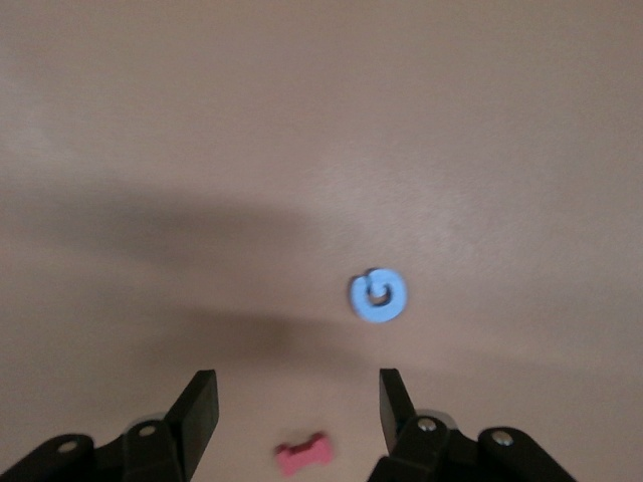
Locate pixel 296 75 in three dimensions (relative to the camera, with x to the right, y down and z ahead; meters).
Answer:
(-0.016, -0.098, 0.227)

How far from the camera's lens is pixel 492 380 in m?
0.244

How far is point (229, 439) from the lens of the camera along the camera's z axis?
0.236 metres

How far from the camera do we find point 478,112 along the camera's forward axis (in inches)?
9.24

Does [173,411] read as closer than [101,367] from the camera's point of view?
Yes

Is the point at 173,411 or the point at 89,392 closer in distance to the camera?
the point at 173,411

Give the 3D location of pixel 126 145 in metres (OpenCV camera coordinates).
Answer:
(-0.115, -0.057, 0.224)

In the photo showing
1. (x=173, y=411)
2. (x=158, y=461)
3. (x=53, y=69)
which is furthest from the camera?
(x=53, y=69)

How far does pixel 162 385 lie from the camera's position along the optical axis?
232 mm

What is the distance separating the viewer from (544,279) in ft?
0.796

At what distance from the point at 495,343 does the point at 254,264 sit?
0.158 meters

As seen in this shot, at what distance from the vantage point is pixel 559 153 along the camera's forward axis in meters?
0.239

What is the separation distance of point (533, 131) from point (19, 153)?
0.304 metres

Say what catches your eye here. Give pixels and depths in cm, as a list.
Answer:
- small pink letter (303, 453): 23.2 cm

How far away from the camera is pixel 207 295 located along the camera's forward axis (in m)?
0.231

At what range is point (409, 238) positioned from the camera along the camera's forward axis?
0.236 metres

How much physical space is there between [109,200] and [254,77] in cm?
11.1

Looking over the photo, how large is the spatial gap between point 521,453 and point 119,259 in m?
0.218
